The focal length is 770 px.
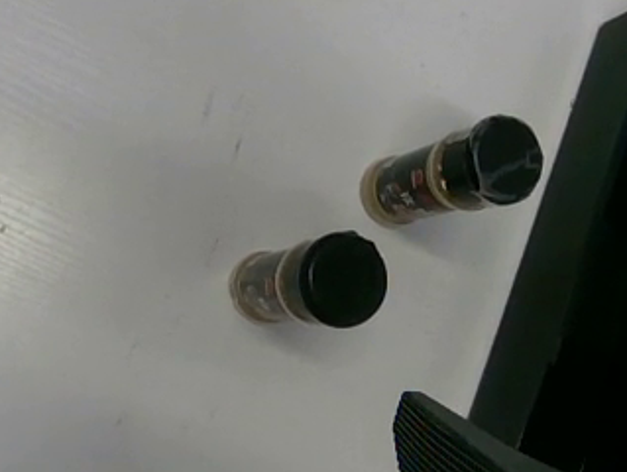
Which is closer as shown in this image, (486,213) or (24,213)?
(24,213)

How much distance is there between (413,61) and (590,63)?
12.0cm

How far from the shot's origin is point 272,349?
418mm

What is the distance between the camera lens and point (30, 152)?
14.83 inches

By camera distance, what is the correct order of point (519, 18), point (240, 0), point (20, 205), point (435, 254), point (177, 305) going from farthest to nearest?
point (519, 18), point (435, 254), point (240, 0), point (177, 305), point (20, 205)

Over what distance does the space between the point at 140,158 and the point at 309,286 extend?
0.13 metres

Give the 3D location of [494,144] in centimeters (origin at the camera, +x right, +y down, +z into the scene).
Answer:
(7.9, -4.0, 36.0)

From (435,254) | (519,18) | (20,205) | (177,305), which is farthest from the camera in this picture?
(519,18)

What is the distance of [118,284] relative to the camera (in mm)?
388

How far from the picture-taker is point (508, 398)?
440 mm

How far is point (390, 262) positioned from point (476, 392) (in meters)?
0.09

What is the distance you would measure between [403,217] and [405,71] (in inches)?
3.52

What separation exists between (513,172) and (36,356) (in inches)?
9.57

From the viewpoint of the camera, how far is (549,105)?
50.3 centimetres

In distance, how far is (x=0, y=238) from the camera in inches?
14.45

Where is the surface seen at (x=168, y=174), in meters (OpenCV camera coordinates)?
(-0.077, -0.032, 0.404)

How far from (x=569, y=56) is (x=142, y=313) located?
0.31 meters

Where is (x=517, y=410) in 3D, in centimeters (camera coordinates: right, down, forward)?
(11.0, 9.5, 43.0)

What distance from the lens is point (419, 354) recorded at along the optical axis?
45.3 cm

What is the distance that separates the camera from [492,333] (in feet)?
1.55

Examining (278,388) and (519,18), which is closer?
(278,388)

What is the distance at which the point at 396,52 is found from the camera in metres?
0.46
